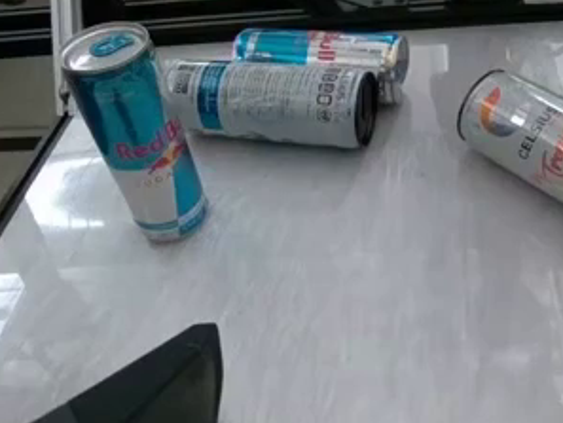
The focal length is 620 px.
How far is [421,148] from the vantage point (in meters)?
0.450

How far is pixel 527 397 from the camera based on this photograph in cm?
29.8

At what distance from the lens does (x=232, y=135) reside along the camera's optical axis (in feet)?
1.574

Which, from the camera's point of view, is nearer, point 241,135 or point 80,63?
point 80,63

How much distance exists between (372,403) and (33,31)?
55.9cm

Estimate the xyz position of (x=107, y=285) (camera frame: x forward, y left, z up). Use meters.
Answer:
(0.414, 0.114, -0.049)

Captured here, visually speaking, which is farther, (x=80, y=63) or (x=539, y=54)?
(x=539, y=54)

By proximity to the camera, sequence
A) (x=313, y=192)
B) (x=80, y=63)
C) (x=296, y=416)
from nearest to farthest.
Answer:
1. (x=296, y=416)
2. (x=80, y=63)
3. (x=313, y=192)

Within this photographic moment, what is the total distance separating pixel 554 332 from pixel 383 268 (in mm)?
107

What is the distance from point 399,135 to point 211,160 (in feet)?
0.479

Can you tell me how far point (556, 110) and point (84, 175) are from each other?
353mm

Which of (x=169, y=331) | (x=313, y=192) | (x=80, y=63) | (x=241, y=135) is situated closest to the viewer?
(x=80, y=63)

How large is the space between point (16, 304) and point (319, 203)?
21.3cm

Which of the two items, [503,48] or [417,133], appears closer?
[417,133]

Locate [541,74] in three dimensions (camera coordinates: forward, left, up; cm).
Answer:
(48.6, -21.0, 11.0)

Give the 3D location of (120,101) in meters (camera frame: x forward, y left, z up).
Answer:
(0.354, 0.088, 0.060)

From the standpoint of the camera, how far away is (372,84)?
1.461 feet

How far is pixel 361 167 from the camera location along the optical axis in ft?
1.471

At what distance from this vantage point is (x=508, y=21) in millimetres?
547

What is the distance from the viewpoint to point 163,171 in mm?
389

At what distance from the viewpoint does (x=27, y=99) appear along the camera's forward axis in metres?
2.280

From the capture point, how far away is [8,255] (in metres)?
0.456

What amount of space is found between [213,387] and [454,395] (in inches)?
9.50
